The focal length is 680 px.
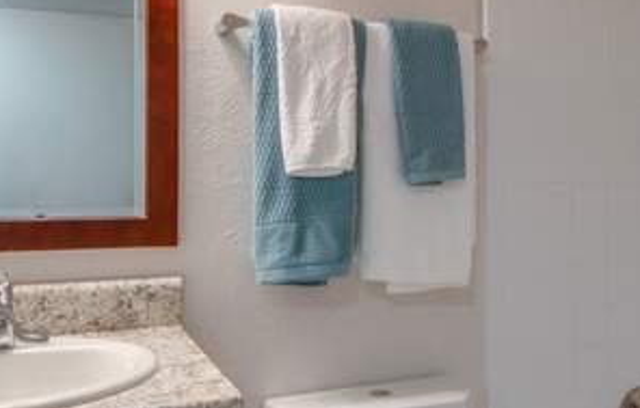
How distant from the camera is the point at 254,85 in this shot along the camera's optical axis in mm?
1435

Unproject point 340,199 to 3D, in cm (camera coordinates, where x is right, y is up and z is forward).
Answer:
(4, 1, 142)

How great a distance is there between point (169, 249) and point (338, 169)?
40 cm

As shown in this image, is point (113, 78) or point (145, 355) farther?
point (113, 78)

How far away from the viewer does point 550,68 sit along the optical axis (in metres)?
1.76

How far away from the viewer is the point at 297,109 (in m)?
1.37

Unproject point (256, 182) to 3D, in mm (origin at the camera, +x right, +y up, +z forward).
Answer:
(-131, 46, 1410)

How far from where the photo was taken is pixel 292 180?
1388 mm

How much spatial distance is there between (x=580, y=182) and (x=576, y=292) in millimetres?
292

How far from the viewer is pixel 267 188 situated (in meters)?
1.40

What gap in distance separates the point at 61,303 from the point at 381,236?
657mm

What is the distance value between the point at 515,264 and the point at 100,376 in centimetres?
103

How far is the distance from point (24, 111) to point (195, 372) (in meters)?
0.65

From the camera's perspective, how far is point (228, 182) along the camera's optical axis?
149cm

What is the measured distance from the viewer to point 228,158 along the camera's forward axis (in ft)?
4.87

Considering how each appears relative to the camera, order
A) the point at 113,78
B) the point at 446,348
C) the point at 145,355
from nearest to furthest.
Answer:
the point at 145,355, the point at 113,78, the point at 446,348

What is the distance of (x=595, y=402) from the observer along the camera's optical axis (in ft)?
5.93

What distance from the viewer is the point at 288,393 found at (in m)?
1.53

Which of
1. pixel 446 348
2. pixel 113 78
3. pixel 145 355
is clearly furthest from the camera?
pixel 446 348

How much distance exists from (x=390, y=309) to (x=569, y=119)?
701 millimetres

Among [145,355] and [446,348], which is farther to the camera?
[446,348]

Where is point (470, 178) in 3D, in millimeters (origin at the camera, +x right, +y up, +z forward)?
(342, 60, 1533)

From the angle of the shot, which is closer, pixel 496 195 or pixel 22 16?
pixel 22 16
